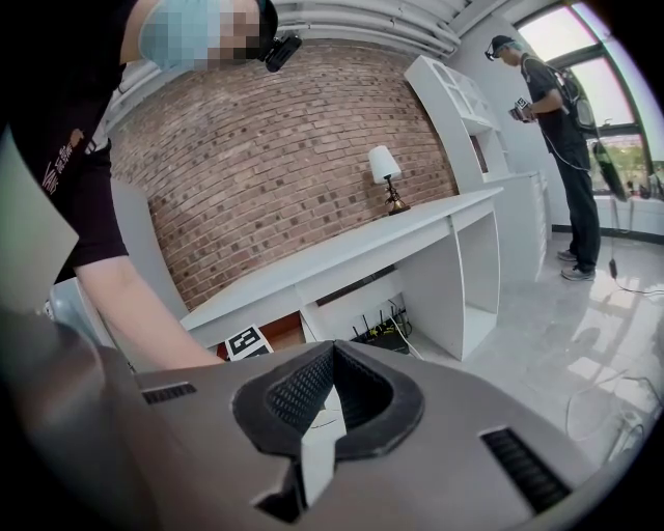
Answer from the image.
The point at [405, 212] is at a depth of 802 millimeters.
The distance between the lens and the point at [416, 179] is 1040 millimeters.
In this image, the depth of the point at [214, 235] is roughly 779 millimeters.
